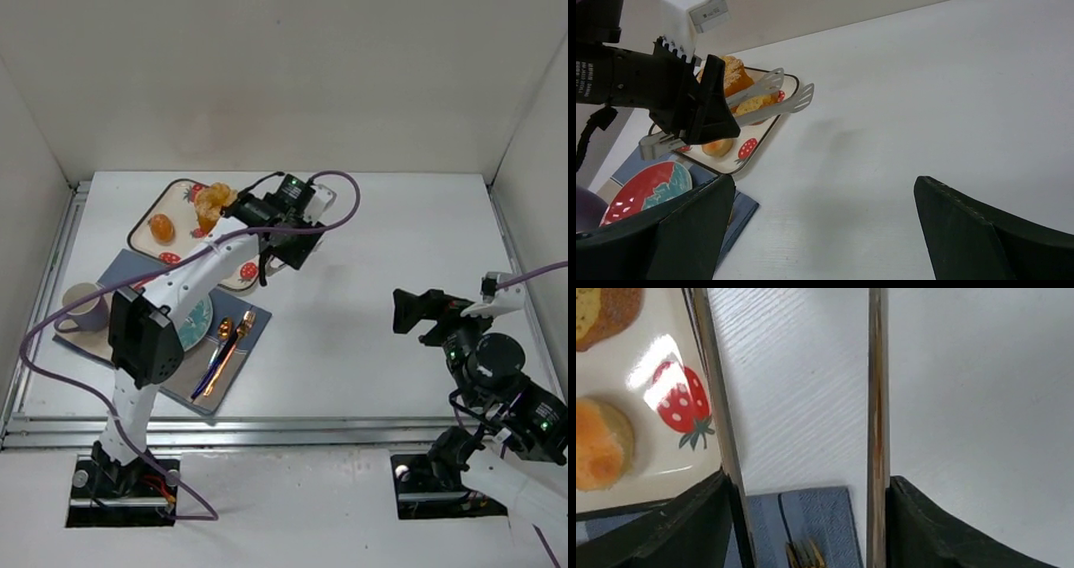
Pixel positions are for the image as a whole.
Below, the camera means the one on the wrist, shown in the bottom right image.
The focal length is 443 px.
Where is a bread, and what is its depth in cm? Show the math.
Position in the image: (584, 443)
Edge pixels: (583, 398), (583, 490)
Size in the image = 490 - 398 = 92 px
Real size ≈ 6.4 cm
Distance = focal length * real size / size in the image = 443 * 6.4 / 92 = 30.8 cm
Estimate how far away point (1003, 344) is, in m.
0.278
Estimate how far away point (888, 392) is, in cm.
29.4
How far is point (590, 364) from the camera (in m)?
0.310
